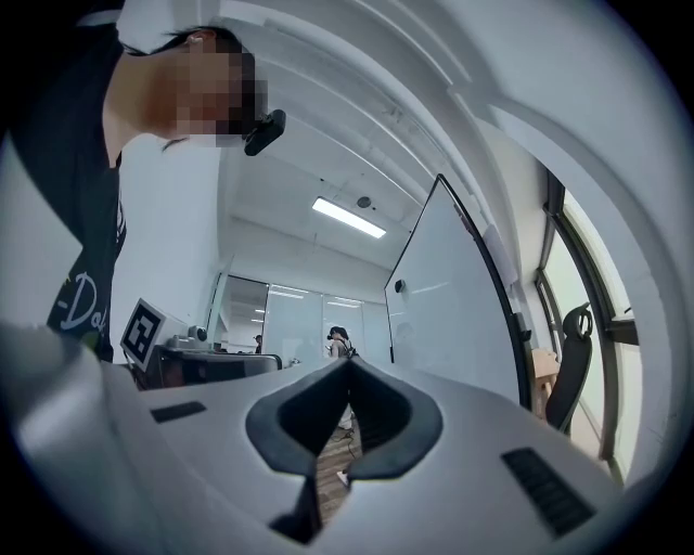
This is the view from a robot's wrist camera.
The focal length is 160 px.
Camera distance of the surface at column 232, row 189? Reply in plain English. 6.9 ft, roughly.
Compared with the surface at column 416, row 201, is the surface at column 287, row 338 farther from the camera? yes
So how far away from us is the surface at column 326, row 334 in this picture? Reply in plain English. The depth is 10.2 ft.
